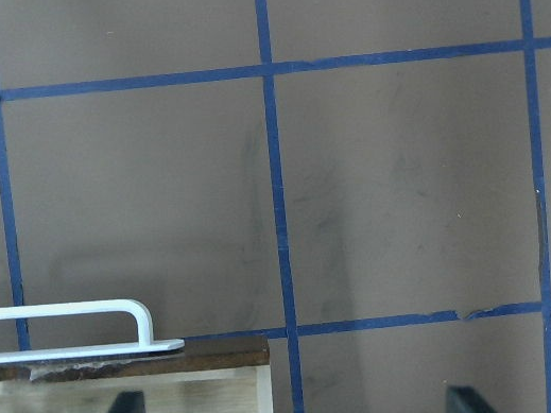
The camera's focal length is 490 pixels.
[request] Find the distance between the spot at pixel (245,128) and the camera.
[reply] 17.4 in
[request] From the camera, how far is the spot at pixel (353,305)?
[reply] 17.9 in
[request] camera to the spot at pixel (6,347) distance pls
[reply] 17.3 in
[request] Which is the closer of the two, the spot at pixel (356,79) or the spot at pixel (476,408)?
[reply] the spot at pixel (476,408)
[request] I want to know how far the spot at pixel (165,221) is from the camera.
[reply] 17.4 in
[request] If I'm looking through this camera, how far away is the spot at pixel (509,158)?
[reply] 18.0 in
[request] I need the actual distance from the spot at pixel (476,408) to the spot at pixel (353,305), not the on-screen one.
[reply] 13.0 in
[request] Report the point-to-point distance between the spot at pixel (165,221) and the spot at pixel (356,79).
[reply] 8.5 in
